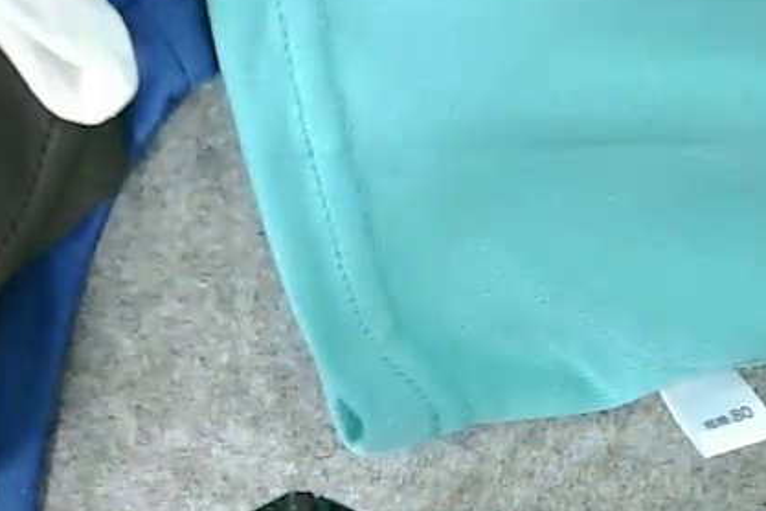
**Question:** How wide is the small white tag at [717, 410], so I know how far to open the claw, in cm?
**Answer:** It's about 1.7 centimetres across.

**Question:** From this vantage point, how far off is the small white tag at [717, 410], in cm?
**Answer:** The camera is 17.2 centimetres from the small white tag at [717, 410].

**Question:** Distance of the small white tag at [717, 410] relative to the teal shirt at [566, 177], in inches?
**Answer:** Around 2.3 inches.

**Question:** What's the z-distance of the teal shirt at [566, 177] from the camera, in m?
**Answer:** It's 0.156 metres away.

